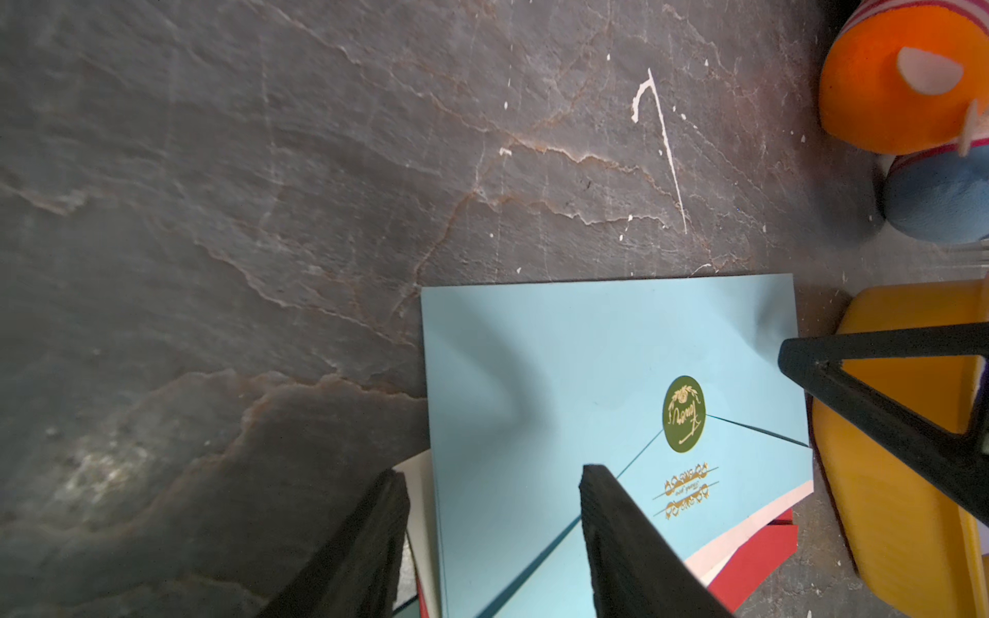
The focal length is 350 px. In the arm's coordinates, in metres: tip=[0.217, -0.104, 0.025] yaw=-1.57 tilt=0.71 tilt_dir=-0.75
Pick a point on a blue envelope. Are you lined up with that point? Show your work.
Blue envelope: at (562, 364)
Going straight down, the gripper lands at: (472, 472)
Error right in the picture: about 0.036 m
Error up in the picture: about 0.028 m
Picture right, in the arm's axes = (cos(yaw), sin(yaw)) = (cos(-1.57), sin(-1.57)) = (0.001, -1.000)
Picture up, in the arm's axes = (-sin(yaw), cos(yaw)) = (1.000, 0.001)
Move = error right * picture right + error up * picture up = 0.036 * (0.001, -1.000) + 0.028 * (1.000, 0.001) = (0.028, -0.036) m
New position = tip + move = (0.217, -0.104) + (0.028, -0.036) = (0.245, -0.140) m
Distance to move = sqrt(0.028^2 + (-0.036)^2) = 0.046 m
Lined up (within 0.02 m)? 0.046 >= 0.02, so no
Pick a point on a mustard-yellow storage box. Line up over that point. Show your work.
Mustard-yellow storage box: at (900, 508)
Going straight down, the gripper lands at: (472, 472)
Error right in the picture: about 0.268 m
Error up in the picture: about -0.066 m
Picture right, in the arm's axes = (cos(yaw), sin(yaw)) = (cos(-1.57), sin(-1.57)) = (0.001, -1.000)
Picture up, in the arm's axes = (-sin(yaw), cos(yaw)) = (1.000, 0.001)
Move = error right * picture right + error up * picture up = 0.268 * (0.001, -1.000) + (-0.066) * (1.000, 0.001) = (-0.066, -0.268) m
New position = tip + move = (0.217, -0.104) + (-0.066, -0.268) = (0.151, -0.372) m
Distance to move = sqrt((-0.066)^2 + (-0.268)^2) = 0.276 m
Lined up to begin with (within 0.02 m)? 0.276 >= 0.02, so no
